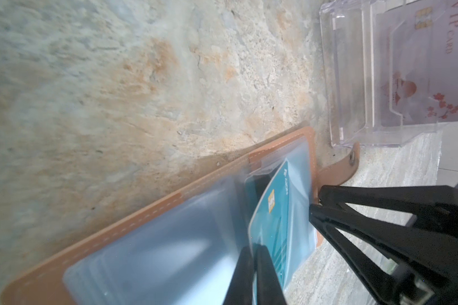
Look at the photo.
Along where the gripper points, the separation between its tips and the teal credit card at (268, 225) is 0.6 in.
